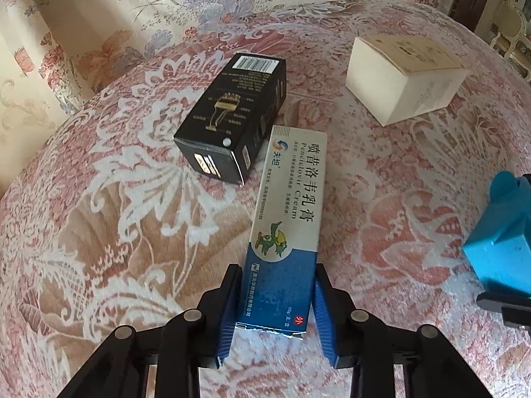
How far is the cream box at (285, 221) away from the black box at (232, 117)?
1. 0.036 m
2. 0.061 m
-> 2.
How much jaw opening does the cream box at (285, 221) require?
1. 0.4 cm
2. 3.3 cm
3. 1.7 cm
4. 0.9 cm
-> 2.
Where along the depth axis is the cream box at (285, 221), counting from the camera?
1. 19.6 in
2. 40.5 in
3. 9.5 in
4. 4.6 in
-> 4.
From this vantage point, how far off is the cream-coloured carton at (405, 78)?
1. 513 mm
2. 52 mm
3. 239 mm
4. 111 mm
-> 4.
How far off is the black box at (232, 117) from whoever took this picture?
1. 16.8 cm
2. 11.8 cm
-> 2.
